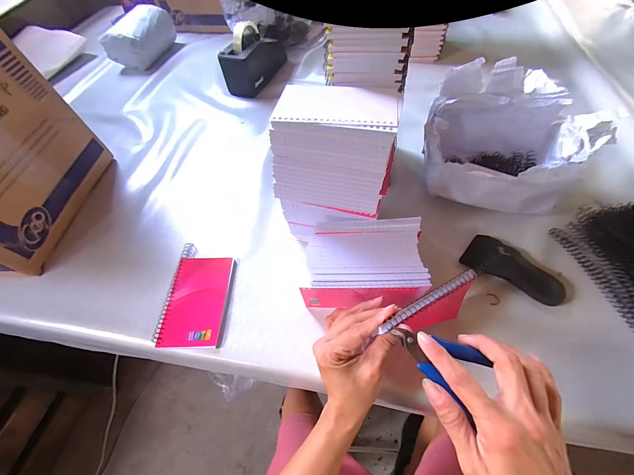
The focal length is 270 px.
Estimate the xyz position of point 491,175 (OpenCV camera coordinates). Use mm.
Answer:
(212, -76, 334)

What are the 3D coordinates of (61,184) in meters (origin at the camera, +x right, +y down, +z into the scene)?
(-0.435, -0.090, 0.467)

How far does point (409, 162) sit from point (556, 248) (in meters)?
0.257

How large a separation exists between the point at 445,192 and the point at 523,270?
0.148m

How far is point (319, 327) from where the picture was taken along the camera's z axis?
35.5 centimetres

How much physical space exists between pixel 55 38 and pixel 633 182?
138.5cm

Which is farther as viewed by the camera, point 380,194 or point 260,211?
point 260,211

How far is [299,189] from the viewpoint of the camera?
0.340 metres

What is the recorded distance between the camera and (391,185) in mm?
480

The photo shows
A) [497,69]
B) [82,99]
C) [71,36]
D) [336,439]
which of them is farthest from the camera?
[71,36]

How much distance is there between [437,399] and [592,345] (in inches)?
9.71

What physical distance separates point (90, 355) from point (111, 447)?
32.0cm

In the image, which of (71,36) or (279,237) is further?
(71,36)

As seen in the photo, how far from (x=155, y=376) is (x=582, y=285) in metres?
1.284

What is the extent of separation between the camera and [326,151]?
0.981ft

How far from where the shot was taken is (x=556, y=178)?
12.67 inches

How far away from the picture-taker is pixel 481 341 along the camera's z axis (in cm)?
23.8

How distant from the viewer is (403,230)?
338 millimetres

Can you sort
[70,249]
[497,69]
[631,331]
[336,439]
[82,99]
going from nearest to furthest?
1. [336,439]
2. [631,331]
3. [497,69]
4. [70,249]
5. [82,99]

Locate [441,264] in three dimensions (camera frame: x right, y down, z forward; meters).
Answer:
(0.177, 0.038, 0.390)

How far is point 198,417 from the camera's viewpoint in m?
0.984

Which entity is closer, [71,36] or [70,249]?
[70,249]

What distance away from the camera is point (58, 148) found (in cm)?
46.2
